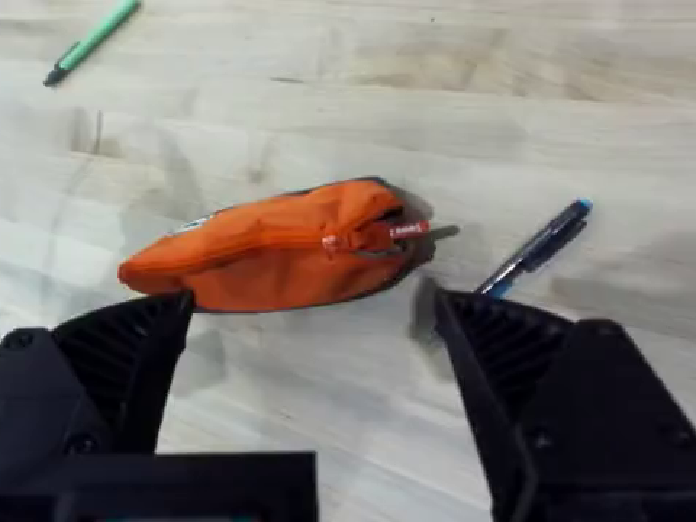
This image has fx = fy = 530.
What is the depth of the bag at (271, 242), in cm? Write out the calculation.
Actual size ≈ 7.9 cm
Opposite edges: (262, 201), (286, 308)
Size in pixels = √((286 - 262)² + (308 - 201)²) = 110 px
Distance = focal length · actual size / size in pixels = 530 · 7.9 / 110 = 38.1 cm
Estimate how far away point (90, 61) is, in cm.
55.4
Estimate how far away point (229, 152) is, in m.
0.470
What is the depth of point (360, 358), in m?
0.409
